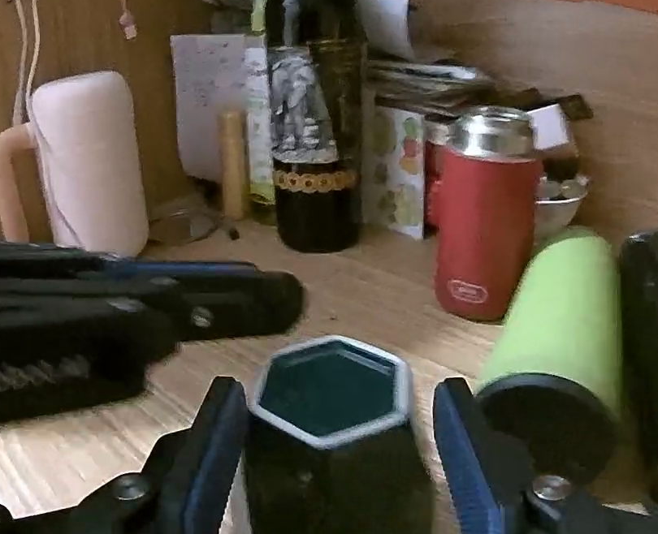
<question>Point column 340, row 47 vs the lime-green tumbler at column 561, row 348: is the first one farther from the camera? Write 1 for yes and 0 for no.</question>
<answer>1</answer>
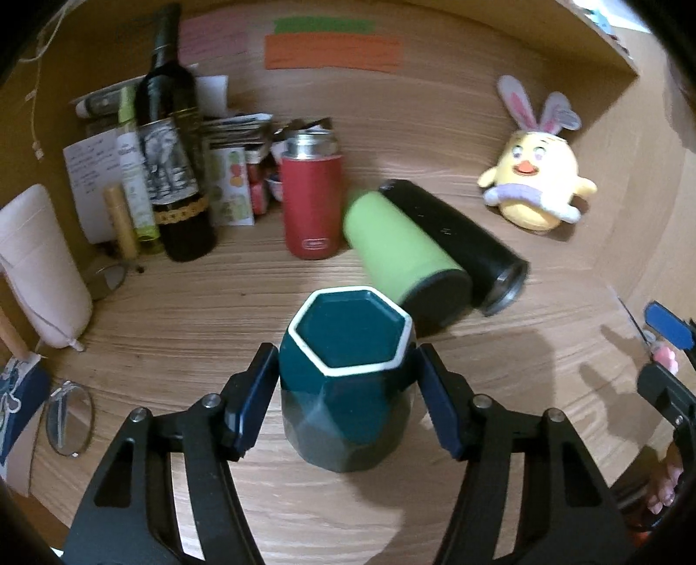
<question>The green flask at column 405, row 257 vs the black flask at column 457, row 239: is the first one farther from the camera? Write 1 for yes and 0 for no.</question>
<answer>0</answer>
